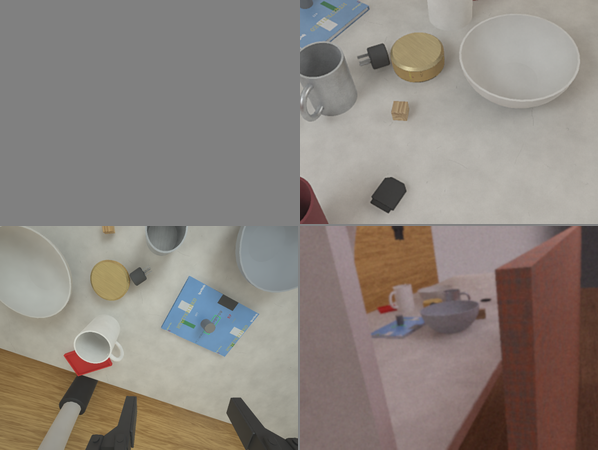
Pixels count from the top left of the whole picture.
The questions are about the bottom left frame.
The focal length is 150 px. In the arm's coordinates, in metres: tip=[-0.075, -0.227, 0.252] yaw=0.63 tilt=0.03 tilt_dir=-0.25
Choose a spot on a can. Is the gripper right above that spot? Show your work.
Can: pixel (109, 279)
Spot straight below the gripper: (158, 311)
Gap right in the picture: about -0.113 m
Gap up in the picture: about 0.079 m
Picture right, in the arm's axes = (cos(yaw), sin(yaw)) = (cos(0.63), sin(0.63)) = (0.808, 0.589)
Picture up, in the arm's axes = (-sin(yaw), cos(yaw)) = (-0.589, 0.808)
Move = gap right * picture right + gap up * picture up = -0.113 * (0.808, 0.589) + 0.079 * (-0.589, 0.808) = (-0.138, -0.003) m
Target = tip + move = (-0.075, -0.227) + (-0.138, -0.003) = (-0.213, -0.230) m
Length of the move = sqrt((-0.138)^2 + (-0.003)^2) = 0.138 m
Lined up (within 0.02 m)? 0.138 >= 0.02, so no
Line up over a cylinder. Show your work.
Cylinder: pixel (207, 326)
Spot straight below the gripper: (158, 311)
Gap right in the picture: about 0.115 m
Gap up in the picture: about -0.023 m
Picture right, in the arm's axes = (cos(yaw), sin(yaw)) = (cos(0.63), sin(0.63)) = (0.808, 0.589)
Picture up, in the arm's axes = (-sin(yaw), cos(yaw)) = (-0.589, 0.808)
Move = gap right * picture right + gap up * picture up = 0.115 * (0.808, 0.589) + (-0.023) * (-0.589, 0.808) = (0.106, 0.049) m
Target = tip + move = (-0.075, -0.227) + (0.106, 0.049) = (0.031, -0.178) m
Length of the move = sqrt(0.106^2 + 0.049^2) = 0.117 m
Already lined up (within 0.02 m)? 0.117 >= 0.02, so no
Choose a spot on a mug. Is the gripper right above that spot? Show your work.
Mug: pixel (97, 343)
Spot straight below the gripper: (158, 311)
Gap right in the picture: about -0.164 m
Gap up in the picture: about -0.080 m
Picture right, in the arm's axes = (cos(yaw), sin(yaw)) = (cos(0.63), sin(0.63)) = (0.808, 0.589)
Picture up, in the arm's axes = (-sin(yaw), cos(yaw)) = (-0.589, 0.808)
Move = gap right * picture right + gap up * picture up = -0.164 * (0.808, 0.589) + (-0.080) * (-0.589, 0.808) = (-0.085, -0.161) m
Target = tip + move = (-0.075, -0.227) + (-0.085, -0.161) = (-0.160, -0.388) m
Length of the move = sqrt((-0.085)^2 + (-0.161)^2) = 0.182 m
Lined up (within 0.02 m)? 0.182 >= 0.02, so no
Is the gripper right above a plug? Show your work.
Plug: pixel (139, 275)
Spot straight below the gripper: (158, 311)
Gap right in the picture: about -0.049 m
Gap up in the picture: about 0.088 m
Picture right, in the arm's axes = (cos(yaw), sin(yaw)) = (cos(0.63), sin(0.63)) = (0.808, 0.589)
Picture up, in the arm's axes = (-sin(yaw), cos(yaw)) = (-0.589, 0.808)
Move = gap right * picture right + gap up * picture up = -0.049 * (0.808, 0.589) + 0.088 * (-0.589, 0.808) = (-0.091, 0.042) m
Target = tip + move = (-0.075, -0.227) + (-0.091, 0.042) = (-0.166, -0.185) m
Length of the move = sqrt((-0.091)^2 + 0.042^2) = 0.100 m
Lined up (within 0.02 m)? 0.100 >= 0.02, so no
